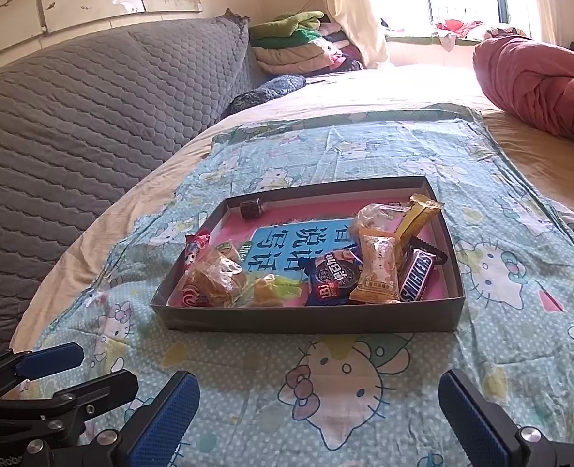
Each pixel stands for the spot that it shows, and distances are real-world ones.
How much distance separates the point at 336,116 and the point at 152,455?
31.05 inches

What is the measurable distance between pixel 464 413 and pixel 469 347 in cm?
14.7

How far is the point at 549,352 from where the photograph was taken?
15.4cm

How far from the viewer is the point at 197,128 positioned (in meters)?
1.124

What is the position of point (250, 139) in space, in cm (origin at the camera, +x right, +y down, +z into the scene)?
(-10.3, -26.0, 78.6)

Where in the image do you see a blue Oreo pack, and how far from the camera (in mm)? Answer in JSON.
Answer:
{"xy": [332, 281], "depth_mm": 259}

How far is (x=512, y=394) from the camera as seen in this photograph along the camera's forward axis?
14.3cm

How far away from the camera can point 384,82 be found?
44.96 inches

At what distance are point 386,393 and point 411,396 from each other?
0.061 ft

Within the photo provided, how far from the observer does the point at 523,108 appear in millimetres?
532

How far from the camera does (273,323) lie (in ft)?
0.826

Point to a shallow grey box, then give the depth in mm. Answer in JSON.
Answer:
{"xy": [310, 319], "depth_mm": 238}

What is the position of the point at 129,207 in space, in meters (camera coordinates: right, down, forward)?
(-0.369, -0.075, 0.632)

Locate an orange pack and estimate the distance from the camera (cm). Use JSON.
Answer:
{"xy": [375, 271], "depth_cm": 23.1}

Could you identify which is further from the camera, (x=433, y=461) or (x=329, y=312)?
(x=329, y=312)

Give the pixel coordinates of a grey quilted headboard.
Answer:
(58, 143)

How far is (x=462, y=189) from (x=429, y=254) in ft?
0.648

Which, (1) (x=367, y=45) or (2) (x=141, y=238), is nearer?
(2) (x=141, y=238)

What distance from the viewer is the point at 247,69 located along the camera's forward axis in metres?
1.566

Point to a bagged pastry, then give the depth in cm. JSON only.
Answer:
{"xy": [216, 278], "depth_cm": 28.6}

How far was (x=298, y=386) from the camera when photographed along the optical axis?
20.9cm

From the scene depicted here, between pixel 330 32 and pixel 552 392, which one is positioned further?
pixel 330 32
